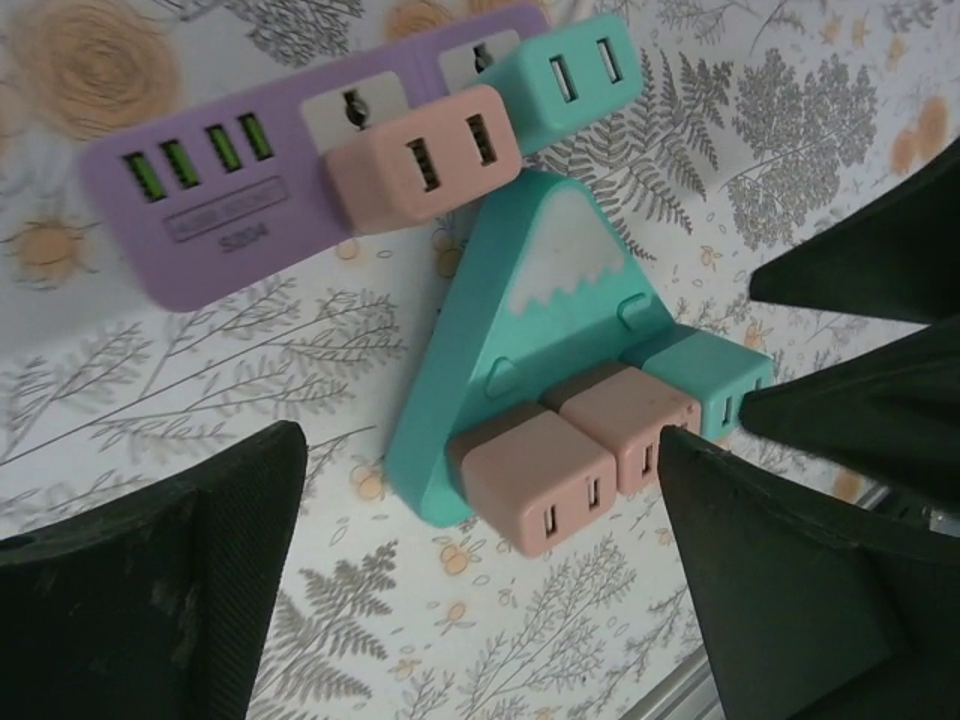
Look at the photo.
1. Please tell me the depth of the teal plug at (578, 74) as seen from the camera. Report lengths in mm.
160
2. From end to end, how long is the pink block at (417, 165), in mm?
51
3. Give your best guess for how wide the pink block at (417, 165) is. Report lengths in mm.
25
